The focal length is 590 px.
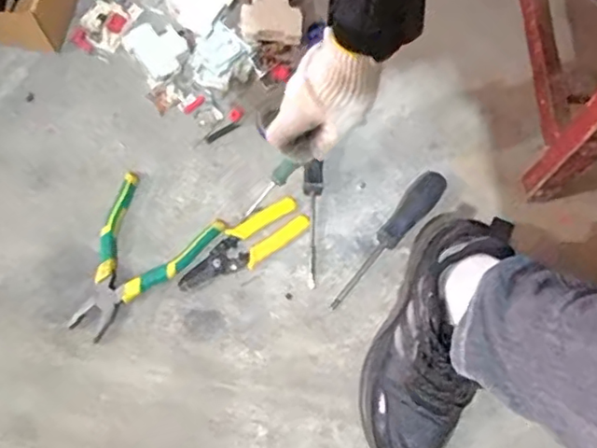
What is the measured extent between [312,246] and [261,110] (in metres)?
0.196

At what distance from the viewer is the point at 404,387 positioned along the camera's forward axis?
59.8 centimetres

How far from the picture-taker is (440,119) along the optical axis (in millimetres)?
759

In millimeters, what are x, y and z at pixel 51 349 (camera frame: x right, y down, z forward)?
(-276, 140, 661)

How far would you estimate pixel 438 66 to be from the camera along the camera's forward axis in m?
0.782

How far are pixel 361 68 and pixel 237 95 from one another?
29.0 centimetres

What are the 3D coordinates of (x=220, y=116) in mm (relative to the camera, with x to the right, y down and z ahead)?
(-100, -138, 757)

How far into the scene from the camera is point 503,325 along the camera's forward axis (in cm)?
44.5

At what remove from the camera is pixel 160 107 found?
76.7cm

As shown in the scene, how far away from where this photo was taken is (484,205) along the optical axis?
0.734 metres

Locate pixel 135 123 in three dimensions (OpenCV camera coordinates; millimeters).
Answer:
(-211, -130, 765)

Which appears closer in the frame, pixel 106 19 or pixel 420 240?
pixel 420 240

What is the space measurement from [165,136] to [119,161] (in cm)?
6.5

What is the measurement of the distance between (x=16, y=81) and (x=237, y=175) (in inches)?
12.85

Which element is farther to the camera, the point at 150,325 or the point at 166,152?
the point at 166,152

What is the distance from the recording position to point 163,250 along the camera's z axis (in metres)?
0.697

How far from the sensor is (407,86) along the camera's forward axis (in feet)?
2.520

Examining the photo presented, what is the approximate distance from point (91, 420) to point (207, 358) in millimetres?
137

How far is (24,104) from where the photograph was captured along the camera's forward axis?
2.534 ft

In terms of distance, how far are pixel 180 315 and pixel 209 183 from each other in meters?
0.168
